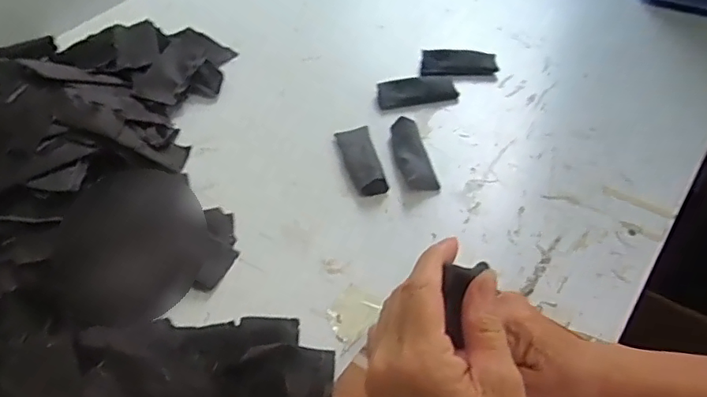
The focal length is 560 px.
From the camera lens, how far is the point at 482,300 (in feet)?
0.859

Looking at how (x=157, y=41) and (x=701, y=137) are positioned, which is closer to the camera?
(x=701, y=137)

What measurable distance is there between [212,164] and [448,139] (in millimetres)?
287

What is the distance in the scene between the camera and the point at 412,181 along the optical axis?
624 mm

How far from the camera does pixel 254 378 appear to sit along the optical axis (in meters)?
0.459

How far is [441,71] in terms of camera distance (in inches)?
30.01

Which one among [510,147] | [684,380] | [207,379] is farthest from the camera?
[510,147]

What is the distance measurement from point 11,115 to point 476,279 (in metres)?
0.549

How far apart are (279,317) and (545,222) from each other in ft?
0.970

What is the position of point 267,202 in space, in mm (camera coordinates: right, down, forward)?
(-97, 4, 626)

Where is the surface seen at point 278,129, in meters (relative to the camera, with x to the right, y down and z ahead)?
(-0.097, -0.090, 0.724)

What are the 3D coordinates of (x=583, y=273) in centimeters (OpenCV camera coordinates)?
(22.9, 7.5, 54.7)

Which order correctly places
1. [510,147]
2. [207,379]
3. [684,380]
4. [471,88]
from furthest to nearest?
[471,88], [510,147], [207,379], [684,380]

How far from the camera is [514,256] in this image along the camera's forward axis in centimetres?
56.7

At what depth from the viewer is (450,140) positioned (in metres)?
0.679

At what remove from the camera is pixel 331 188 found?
636 millimetres

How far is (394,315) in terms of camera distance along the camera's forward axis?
0.259 meters

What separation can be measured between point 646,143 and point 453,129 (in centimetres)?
24.1

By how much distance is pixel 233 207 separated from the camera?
2.036 ft

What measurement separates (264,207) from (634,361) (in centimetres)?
40.0

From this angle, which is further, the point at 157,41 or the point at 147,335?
the point at 157,41

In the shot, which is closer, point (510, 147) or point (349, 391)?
point (349, 391)

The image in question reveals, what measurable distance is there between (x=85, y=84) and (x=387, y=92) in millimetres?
372
